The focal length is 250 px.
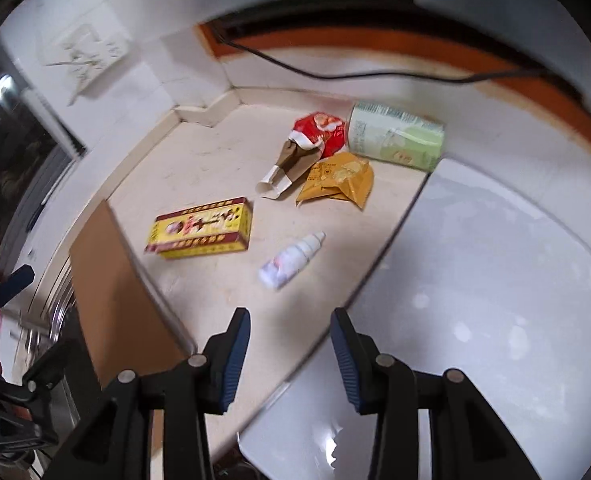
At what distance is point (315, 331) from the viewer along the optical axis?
19.3 cm

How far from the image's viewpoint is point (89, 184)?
0.397 metres

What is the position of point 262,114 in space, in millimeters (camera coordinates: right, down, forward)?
(-57, -222, 392)

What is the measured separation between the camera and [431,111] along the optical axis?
219mm

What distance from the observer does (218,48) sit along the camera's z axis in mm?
324

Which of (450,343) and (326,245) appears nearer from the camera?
(450,343)

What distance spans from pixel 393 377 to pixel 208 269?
227mm

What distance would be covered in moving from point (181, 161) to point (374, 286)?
38.1 cm

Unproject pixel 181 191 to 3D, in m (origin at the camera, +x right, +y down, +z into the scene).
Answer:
(-0.174, -0.076, 0.342)

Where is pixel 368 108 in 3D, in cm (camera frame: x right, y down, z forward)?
(7.6, -13.9, 22.2)

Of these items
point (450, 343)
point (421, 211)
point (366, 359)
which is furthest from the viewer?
point (421, 211)

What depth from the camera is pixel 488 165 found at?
8.31 inches

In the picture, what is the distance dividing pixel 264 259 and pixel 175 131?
433mm

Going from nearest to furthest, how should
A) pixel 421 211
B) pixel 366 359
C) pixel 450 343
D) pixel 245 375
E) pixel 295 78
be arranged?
pixel 366 359
pixel 450 343
pixel 245 375
pixel 421 211
pixel 295 78

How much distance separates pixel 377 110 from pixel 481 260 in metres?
0.181

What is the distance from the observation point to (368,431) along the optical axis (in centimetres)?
14.1

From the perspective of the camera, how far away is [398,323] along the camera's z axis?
0.179 m

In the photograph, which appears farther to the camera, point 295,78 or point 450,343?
point 295,78

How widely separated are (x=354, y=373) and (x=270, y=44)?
0.382m

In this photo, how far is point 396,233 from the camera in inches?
8.68

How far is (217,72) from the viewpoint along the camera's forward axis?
37.3cm

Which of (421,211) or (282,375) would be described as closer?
(282,375)

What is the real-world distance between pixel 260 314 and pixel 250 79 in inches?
15.48
